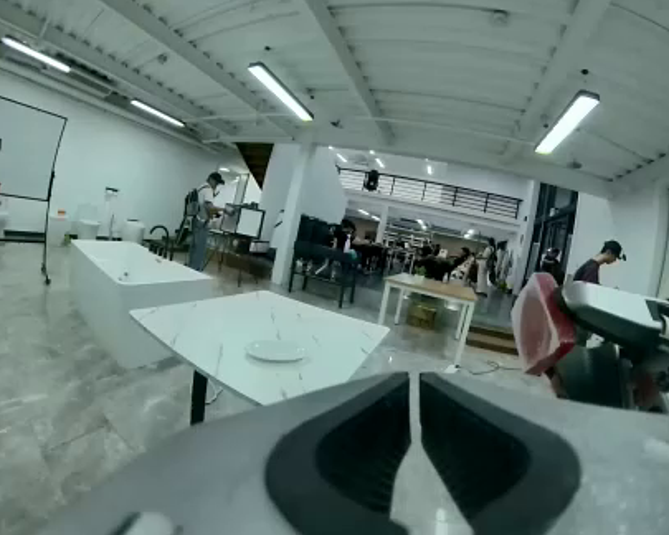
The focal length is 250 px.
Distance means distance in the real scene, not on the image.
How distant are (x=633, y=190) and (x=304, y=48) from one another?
483.3cm

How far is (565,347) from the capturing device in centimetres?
11.9

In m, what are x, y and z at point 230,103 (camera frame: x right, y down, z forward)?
(-2.002, -2.816, 3.996)

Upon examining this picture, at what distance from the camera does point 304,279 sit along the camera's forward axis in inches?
188.58

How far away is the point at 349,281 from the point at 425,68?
10.979 ft

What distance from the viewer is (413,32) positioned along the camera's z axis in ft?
5.134

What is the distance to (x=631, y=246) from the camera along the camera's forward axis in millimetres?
1862

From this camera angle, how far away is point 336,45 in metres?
1.872

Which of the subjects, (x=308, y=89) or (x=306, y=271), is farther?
(x=306, y=271)

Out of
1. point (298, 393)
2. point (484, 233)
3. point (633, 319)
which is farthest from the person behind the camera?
point (484, 233)

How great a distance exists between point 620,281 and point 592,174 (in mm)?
1855

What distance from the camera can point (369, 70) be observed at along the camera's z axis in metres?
2.316

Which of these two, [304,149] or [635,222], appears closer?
[635,222]

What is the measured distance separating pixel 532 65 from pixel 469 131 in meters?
1.240

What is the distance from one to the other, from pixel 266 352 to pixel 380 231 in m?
4.575

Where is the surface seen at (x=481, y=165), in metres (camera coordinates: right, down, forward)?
(2.274, -1.646, 3.291)

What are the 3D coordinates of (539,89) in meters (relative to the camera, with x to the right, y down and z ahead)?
(1.851, -1.745, 1.501)

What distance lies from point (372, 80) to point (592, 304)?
3279mm

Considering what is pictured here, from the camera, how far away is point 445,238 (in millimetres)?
4789

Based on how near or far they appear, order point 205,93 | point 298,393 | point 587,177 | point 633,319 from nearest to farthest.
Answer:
point 633,319 < point 298,393 < point 587,177 < point 205,93

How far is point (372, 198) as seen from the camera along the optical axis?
5.090 metres

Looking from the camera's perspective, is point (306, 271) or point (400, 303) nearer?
point (400, 303)

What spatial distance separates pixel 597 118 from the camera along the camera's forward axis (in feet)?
4.589
